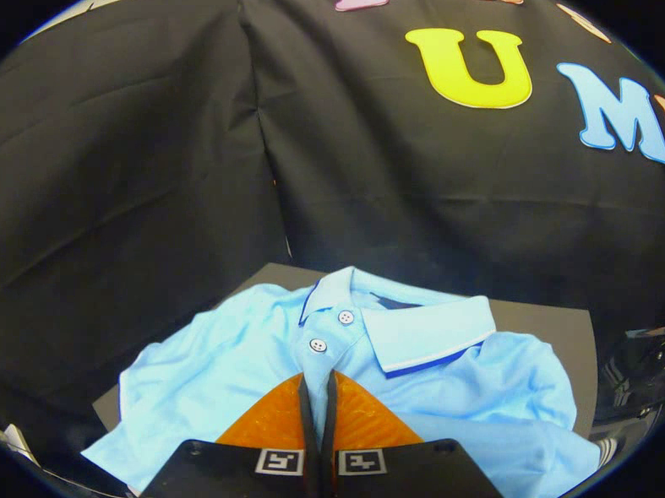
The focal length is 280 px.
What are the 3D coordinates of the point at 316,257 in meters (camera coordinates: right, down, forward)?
(-0.053, 0.033, 0.907)

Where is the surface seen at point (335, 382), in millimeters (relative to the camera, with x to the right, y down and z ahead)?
(2, 74, 119)

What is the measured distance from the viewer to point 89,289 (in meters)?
0.424

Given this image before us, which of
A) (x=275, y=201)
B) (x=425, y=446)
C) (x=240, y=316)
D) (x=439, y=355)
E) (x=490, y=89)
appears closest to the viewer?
(x=425, y=446)

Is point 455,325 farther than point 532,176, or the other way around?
point 532,176

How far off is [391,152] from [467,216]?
0.930ft

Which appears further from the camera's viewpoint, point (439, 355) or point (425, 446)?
point (439, 355)

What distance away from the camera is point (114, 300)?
18.63 inches

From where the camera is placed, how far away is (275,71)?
2.049 feet

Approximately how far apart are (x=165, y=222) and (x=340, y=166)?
0.487 metres

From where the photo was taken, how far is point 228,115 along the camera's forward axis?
2.004 ft

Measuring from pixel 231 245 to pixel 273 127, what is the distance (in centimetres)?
39.7

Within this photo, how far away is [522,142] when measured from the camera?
522mm

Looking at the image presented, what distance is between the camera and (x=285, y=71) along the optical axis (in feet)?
2.041

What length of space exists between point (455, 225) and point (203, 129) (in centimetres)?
71.6

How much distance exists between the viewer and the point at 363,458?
0.056 m

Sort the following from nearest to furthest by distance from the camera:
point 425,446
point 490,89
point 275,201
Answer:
point 425,446 → point 490,89 → point 275,201

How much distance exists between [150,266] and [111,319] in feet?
0.595

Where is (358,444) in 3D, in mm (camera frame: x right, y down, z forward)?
(9, 74, 69)

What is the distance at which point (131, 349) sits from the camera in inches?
20.06

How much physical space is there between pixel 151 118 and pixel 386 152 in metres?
0.603

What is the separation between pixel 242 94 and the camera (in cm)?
62.3
